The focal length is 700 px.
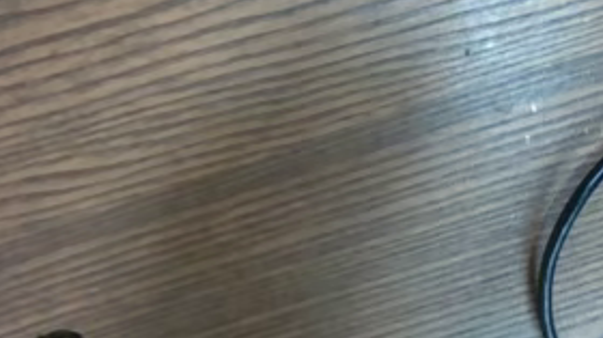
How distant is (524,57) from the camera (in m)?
0.23

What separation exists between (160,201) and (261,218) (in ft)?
0.11

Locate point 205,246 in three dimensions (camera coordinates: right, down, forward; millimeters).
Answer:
(-31, 26, 250)

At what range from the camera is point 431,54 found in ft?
0.75

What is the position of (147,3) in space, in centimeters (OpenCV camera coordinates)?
(-4.9, -5.5, 24.1)

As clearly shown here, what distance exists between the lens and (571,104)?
22.4 cm

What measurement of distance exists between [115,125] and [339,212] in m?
0.08

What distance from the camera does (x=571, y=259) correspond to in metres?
0.23

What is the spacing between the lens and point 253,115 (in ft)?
0.79

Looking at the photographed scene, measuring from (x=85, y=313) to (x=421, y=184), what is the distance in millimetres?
123

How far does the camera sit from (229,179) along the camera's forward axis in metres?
0.25

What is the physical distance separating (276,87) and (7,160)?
93mm

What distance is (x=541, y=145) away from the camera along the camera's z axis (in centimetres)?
22.8

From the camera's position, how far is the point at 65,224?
256 mm

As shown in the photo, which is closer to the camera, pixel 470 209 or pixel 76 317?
pixel 470 209

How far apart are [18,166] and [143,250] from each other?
0.162ft

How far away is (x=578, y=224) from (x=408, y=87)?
7.6 cm

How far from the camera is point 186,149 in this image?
0.25m

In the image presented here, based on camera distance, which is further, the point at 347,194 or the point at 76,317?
the point at 76,317

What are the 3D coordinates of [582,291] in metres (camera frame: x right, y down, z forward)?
(0.098, 0.043, 0.233)
